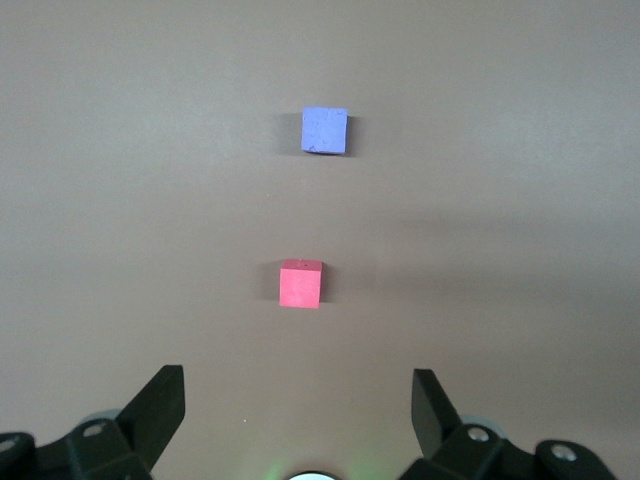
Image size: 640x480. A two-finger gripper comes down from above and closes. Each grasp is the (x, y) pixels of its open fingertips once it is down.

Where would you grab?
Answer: [[276, 280], [327, 284]]

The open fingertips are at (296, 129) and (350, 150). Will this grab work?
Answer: Yes

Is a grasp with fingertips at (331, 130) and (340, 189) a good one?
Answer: No

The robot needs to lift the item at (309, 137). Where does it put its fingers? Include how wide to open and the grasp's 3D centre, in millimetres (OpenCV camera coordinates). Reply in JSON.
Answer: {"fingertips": [[297, 130], [352, 133]], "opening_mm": 81, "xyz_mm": [2, -163, 564]}

